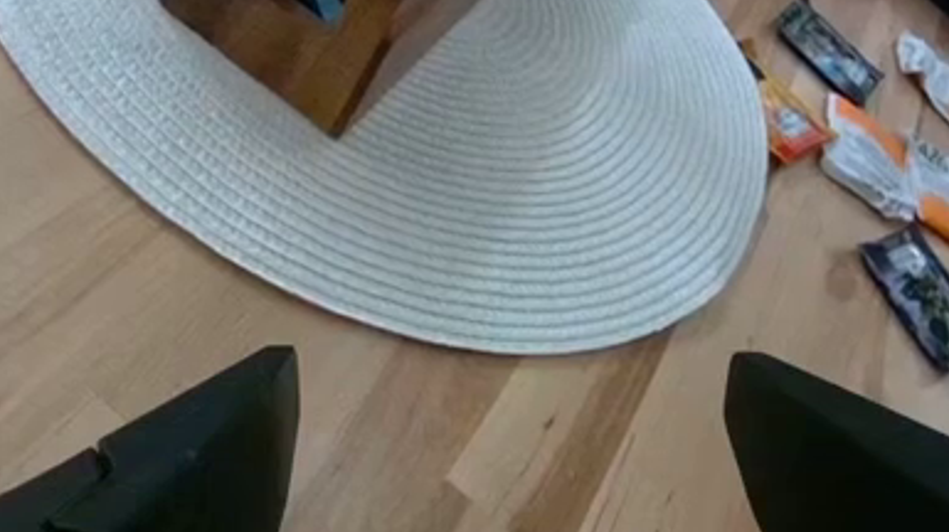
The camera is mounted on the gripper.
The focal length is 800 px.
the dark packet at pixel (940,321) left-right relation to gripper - right
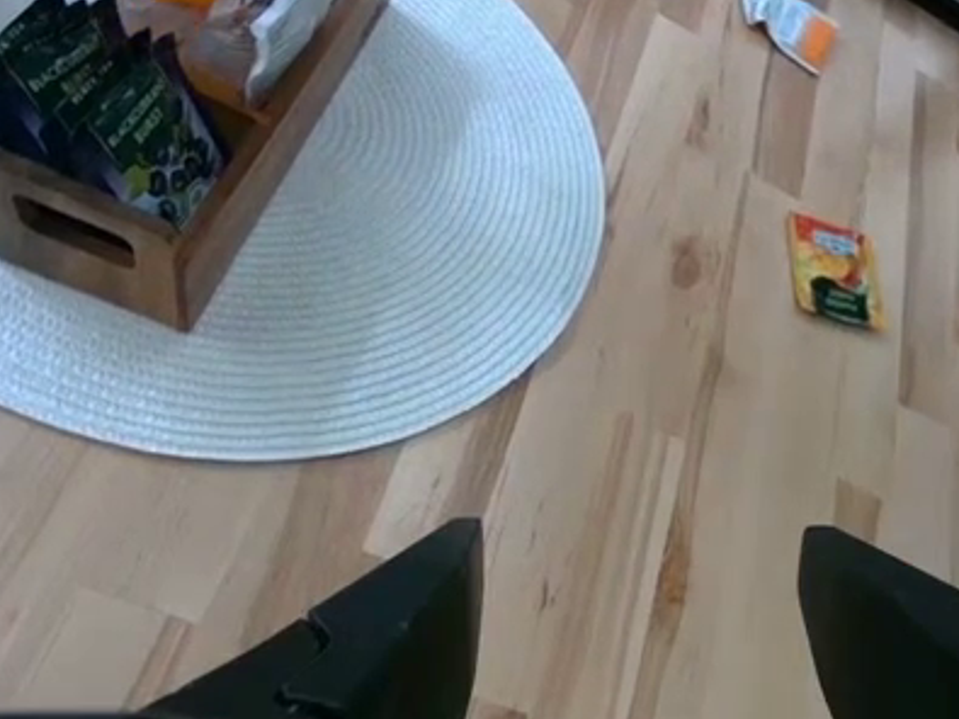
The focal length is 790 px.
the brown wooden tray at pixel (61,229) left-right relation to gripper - left
